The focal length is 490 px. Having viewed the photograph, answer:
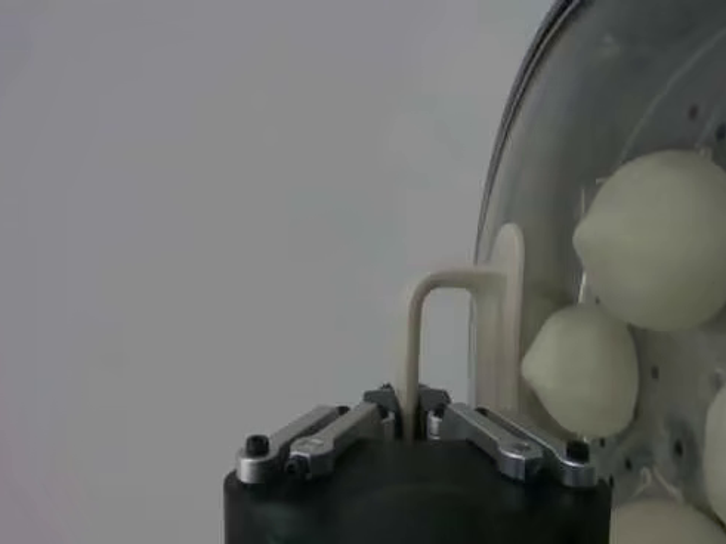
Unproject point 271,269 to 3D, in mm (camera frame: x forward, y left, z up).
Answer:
(515, 95, 2)

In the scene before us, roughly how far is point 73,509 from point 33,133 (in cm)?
39.9

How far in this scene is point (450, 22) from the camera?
0.479 metres

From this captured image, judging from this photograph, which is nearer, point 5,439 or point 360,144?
point 360,144

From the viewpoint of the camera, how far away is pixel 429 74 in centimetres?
48.1

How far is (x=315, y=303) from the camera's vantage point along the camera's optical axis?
0.513m

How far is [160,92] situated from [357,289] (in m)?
0.285

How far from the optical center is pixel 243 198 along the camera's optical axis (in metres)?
0.514

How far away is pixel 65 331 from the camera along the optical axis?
527mm

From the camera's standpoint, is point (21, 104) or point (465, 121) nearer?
point (465, 121)

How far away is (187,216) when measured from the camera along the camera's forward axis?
51.7 centimetres

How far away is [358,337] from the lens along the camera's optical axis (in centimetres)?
51.0

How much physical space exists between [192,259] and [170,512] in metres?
0.268

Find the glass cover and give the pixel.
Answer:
(500, 192)

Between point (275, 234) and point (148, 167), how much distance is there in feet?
0.486

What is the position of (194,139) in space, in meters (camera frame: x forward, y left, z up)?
(0.509, 0.173, 0.136)

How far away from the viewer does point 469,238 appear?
49.9 centimetres
